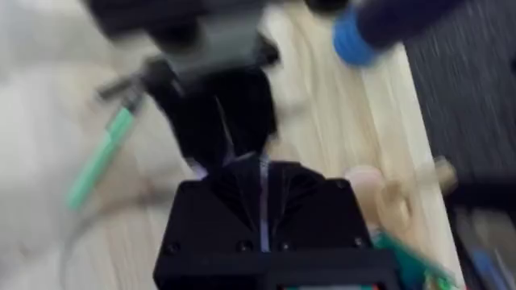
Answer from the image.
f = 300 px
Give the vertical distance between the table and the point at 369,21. 7.7 cm
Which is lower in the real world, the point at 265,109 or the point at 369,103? the point at 369,103
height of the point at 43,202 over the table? 0.0 cm
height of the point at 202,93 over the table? 13.1 cm
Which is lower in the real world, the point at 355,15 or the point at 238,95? the point at 355,15
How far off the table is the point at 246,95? 13.1 cm
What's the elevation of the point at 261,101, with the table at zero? 12.7 cm
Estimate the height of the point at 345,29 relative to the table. 3.2 cm
